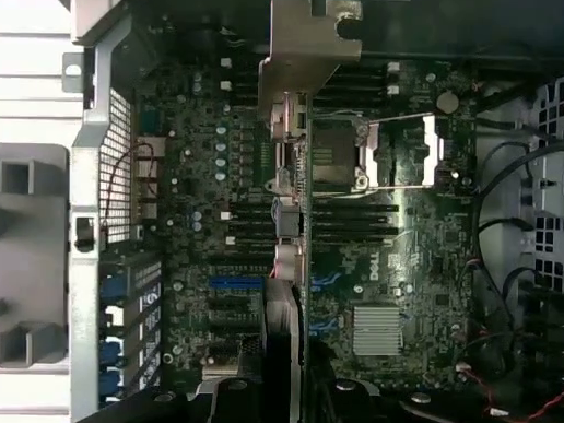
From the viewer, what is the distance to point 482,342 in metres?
0.40

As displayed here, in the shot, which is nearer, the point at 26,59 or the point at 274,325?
the point at 274,325

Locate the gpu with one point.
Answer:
(285, 228)

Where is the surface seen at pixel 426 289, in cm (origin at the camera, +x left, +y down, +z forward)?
(-13.4, 7.2, 40.1)

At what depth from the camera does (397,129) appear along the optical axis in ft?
1.31

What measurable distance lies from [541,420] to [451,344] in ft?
0.29

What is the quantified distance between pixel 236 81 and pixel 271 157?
0.07m

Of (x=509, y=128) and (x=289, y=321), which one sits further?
(x=509, y=128)

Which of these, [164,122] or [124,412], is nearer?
[124,412]

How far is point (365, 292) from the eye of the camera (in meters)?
0.40

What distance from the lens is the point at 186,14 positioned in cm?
31.0

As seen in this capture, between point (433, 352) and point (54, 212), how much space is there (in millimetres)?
380

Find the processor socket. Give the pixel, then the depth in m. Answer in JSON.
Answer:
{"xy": [352, 153], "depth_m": 0.396}

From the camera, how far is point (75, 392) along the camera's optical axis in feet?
0.77

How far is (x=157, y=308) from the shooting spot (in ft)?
1.22

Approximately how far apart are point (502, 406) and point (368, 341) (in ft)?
0.43

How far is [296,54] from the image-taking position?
0.377 ft

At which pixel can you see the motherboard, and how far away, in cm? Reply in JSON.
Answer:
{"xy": [199, 195], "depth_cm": 39.0}

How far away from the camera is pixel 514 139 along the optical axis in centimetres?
42.0

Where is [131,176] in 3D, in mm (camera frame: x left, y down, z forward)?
(123, -29, 349)
